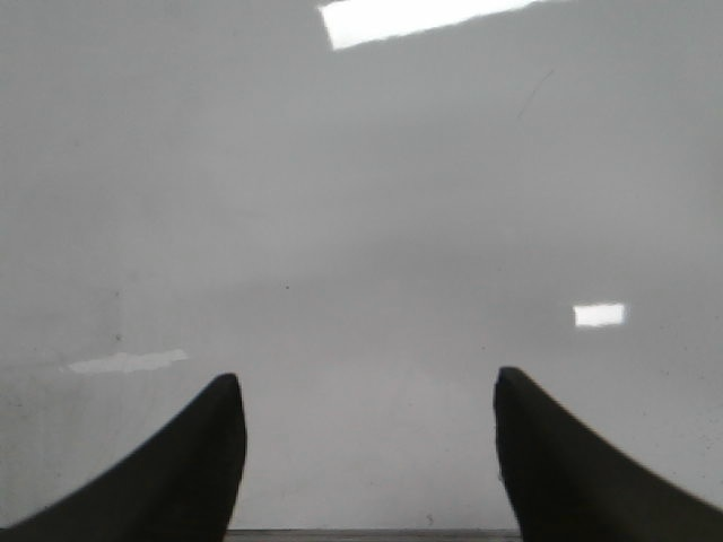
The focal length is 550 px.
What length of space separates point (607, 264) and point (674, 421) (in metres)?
0.075

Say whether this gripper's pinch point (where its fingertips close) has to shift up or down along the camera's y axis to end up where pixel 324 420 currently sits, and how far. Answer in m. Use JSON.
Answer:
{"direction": "down", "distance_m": 0.049}

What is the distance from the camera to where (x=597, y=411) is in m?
0.253

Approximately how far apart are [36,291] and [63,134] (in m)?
0.088

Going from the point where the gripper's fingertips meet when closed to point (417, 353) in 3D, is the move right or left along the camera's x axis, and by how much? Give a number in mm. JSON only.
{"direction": "right", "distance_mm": 24}

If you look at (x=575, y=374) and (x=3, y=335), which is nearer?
(x=575, y=374)

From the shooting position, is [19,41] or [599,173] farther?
[19,41]

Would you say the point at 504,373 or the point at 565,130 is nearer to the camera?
the point at 504,373

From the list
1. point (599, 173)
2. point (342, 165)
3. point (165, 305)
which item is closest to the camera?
point (599, 173)

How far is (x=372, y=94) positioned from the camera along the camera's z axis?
26.6 centimetres

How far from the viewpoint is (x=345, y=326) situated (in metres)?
0.273

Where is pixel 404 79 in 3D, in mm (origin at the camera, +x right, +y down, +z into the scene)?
(19, -85, 263)

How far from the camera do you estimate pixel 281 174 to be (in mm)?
276

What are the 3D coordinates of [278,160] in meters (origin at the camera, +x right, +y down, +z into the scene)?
(-0.044, -0.049, 0.276)

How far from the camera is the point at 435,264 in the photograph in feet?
0.863

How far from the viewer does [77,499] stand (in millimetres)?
72

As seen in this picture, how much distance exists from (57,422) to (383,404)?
18.4 cm

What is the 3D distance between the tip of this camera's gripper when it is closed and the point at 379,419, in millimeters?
163

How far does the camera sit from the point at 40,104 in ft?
0.994

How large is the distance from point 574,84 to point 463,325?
120 mm

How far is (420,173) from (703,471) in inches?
7.22

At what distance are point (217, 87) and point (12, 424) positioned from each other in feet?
0.724

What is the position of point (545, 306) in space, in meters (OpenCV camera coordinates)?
(0.082, 0.022, 0.254)

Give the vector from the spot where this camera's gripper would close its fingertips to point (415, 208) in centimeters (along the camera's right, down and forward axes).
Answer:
(2.3, -5.6, 14.7)

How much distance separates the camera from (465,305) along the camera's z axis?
26.1 centimetres

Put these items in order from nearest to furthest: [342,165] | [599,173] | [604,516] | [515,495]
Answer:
1. [604,516]
2. [515,495]
3. [599,173]
4. [342,165]

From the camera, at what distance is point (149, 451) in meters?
0.084
